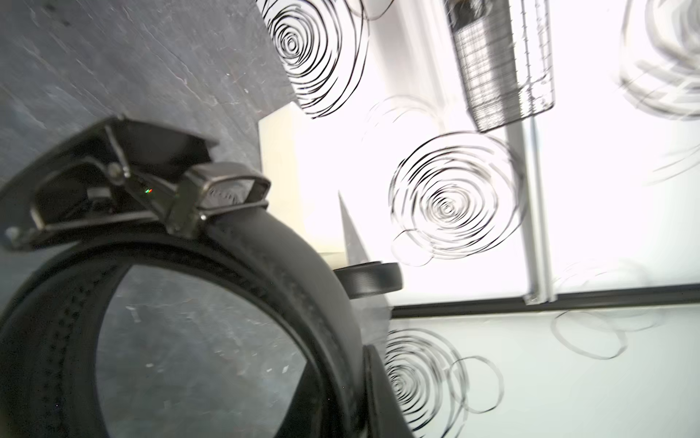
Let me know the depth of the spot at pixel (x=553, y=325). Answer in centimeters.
60.0cm or so.
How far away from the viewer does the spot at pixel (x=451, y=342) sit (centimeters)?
I'd estimate 61.7cm.
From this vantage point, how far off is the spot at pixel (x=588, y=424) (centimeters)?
52.3cm, roughly.
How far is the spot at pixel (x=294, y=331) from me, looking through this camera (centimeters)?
It's roughly 5.9cm from the lens.
